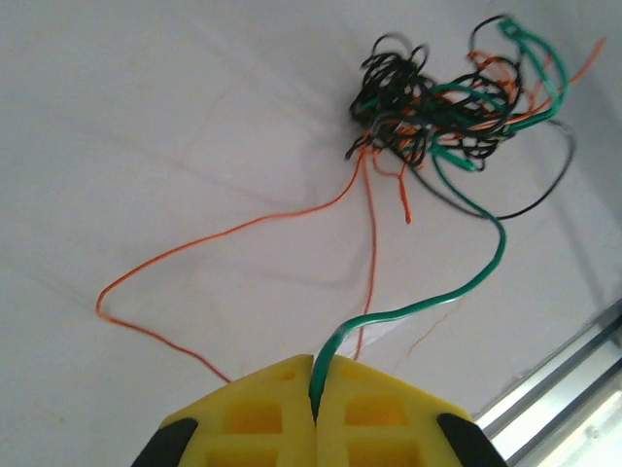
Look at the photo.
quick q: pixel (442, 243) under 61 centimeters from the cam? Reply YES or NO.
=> YES
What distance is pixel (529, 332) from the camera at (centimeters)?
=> roughly 28.2 centimeters
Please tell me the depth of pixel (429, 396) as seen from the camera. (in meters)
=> roughly 0.071 meters
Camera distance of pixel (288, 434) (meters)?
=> roughly 0.060 meters
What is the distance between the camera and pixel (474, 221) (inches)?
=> roughly 10.7 inches
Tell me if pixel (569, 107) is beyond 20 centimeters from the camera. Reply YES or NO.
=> YES
